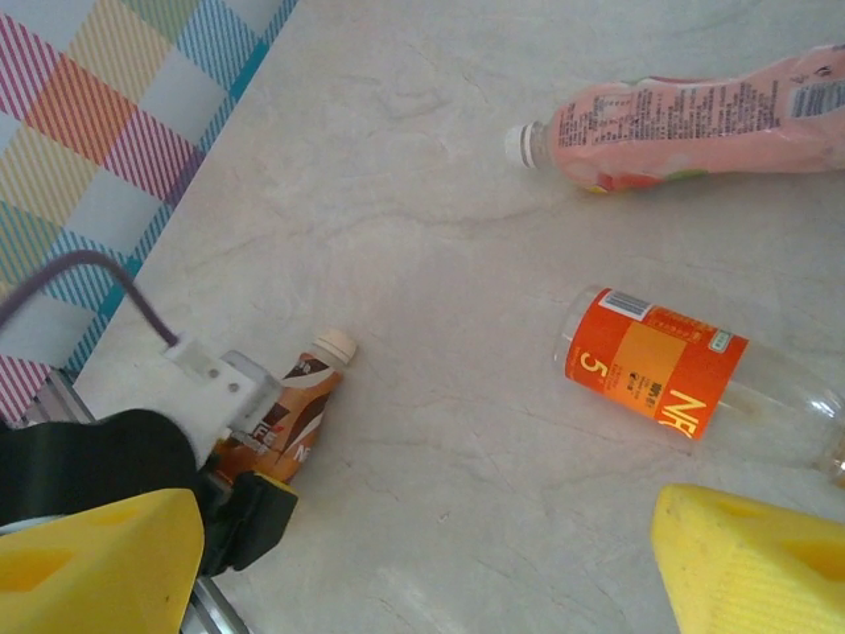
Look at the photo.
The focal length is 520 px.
Tell me whether the orange bottle seen at column 654, row 363 is left or right of the end effector. Answer: right
If the gripper were to line up with the pink bottle seen at column 685, row 119, would it shift left or right? Answer: right
What distance along the pointing axis separates the jaws from the orange bottle seen at column 654, row 363? Answer: 15.5 cm
In gripper-forward terms, how far away is the pink bottle seen at column 685, row 119 from the tips? Answer: 24.5 cm
